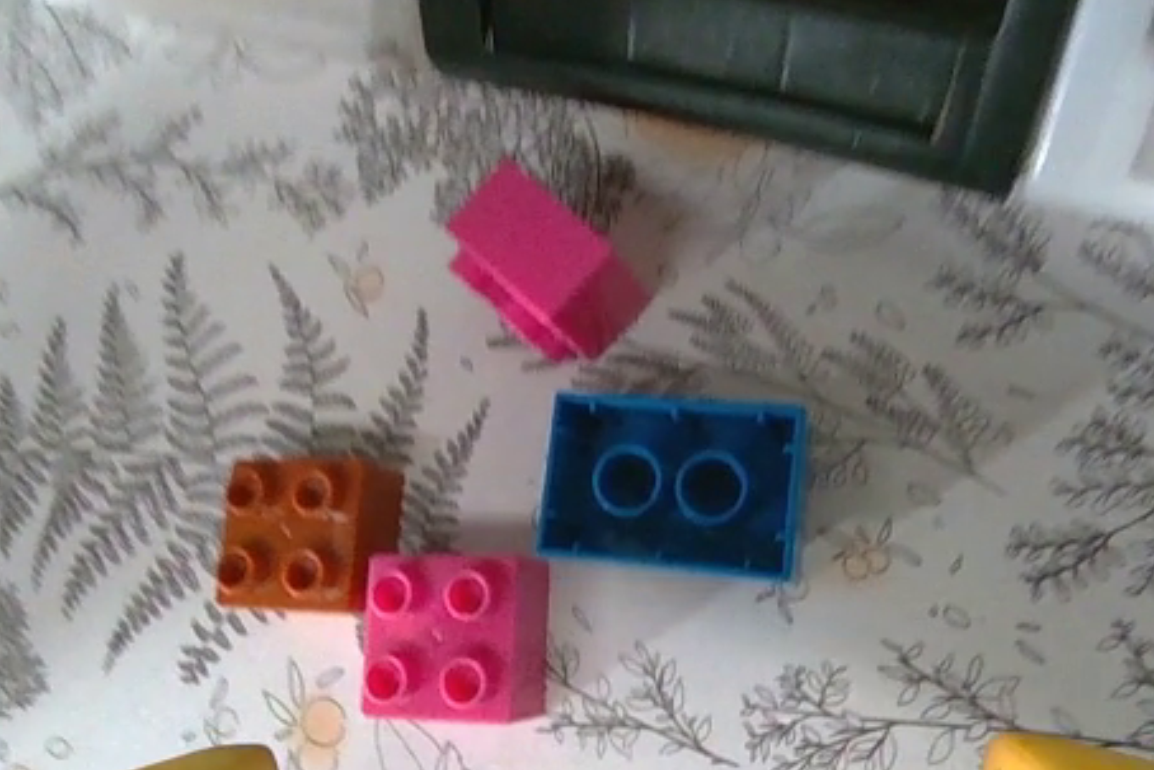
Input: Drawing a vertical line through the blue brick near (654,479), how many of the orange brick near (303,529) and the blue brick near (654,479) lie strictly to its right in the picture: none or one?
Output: None
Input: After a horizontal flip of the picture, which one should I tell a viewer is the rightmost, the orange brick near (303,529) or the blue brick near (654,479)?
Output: The orange brick
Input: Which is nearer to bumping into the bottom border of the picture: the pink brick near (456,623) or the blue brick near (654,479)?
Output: The pink brick
